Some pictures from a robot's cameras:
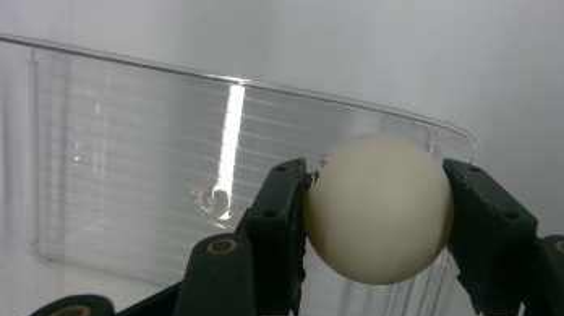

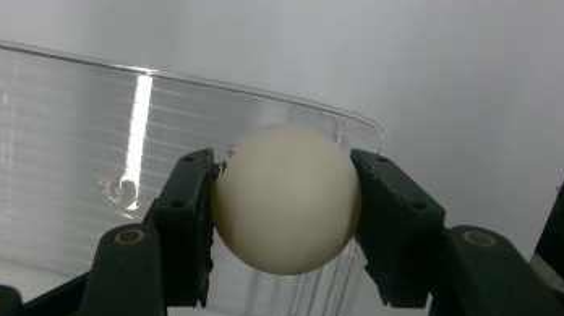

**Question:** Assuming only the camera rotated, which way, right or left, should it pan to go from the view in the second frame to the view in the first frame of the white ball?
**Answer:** Left

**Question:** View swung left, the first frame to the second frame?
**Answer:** No

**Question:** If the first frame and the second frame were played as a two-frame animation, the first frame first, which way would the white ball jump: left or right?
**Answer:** Left

